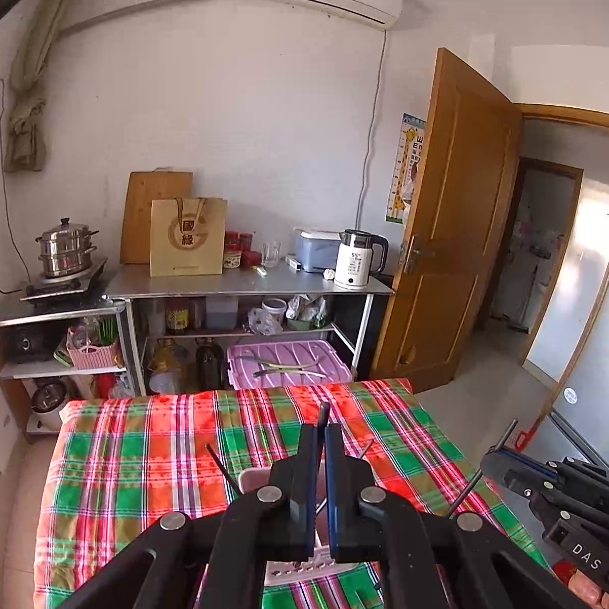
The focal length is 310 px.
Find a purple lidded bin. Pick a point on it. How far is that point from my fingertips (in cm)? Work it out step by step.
Where the fingertips would meet: at (322, 433), depth ~ 13.1 cm
Purple lidded bin: at (285, 362), depth ~ 144.3 cm
Ahead = object depth - fingertip depth = 144.3 - 13.1 = 131.2 cm
Right of the fingertips ~ -17.2 cm
Down from the fingertips ~ 1.5 cm
Total distance = sqrt(ahead**2 + right**2 + down**2) = sqrt(131.2**2 + (-17.2)**2 + 1.5**2) = 132.3 cm
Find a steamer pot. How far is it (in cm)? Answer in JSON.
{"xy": [65, 248], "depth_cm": 84.5}
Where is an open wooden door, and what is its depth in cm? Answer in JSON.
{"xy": [453, 226], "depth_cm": 135.3}
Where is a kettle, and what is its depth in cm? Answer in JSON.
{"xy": [357, 258], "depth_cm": 122.7}
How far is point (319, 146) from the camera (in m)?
1.317
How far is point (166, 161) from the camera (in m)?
1.095
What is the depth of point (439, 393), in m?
2.025
